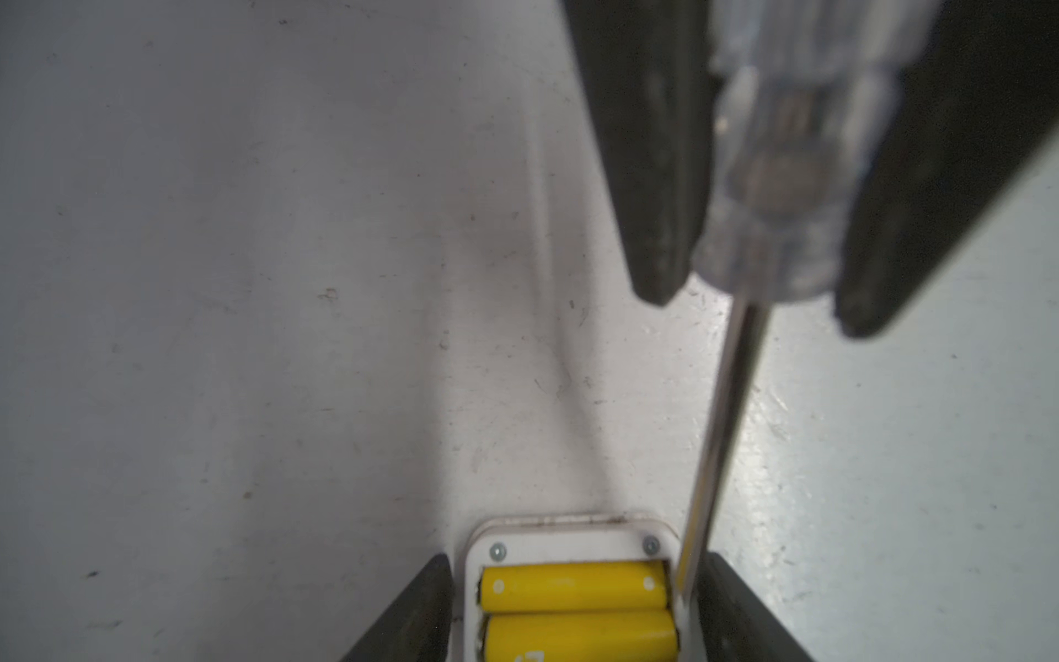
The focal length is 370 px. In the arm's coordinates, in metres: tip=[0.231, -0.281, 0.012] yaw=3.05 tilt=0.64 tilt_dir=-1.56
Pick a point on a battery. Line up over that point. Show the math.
Battery: at (623, 585)
Spot straight below the gripper: (566, 577)
Gap right in the picture ≈ 0.014 m
Gap up in the picture ≈ -0.001 m
Picture right, in the arm's axes = (cos(yaw), sin(yaw)) = (cos(3.05), sin(3.05)) = (-0.996, 0.091)
Picture up, in the arm's axes = (-sin(yaw), cos(yaw)) = (-0.091, -0.996)
Move = gap right × picture right + gap up × picture up = 0.014 × (-0.996, 0.091) + (-0.001) × (-0.091, -0.996) = (-0.014, 0.002) m
Target = tip + move = (0.231, -0.281) + (-0.014, 0.002) = (0.217, -0.279) m
Distance to move = √((-0.014)² + 0.002²) = 0.014 m
Lined up to begin with (within 0.02 m)? 0.014 < 0.02, so yes
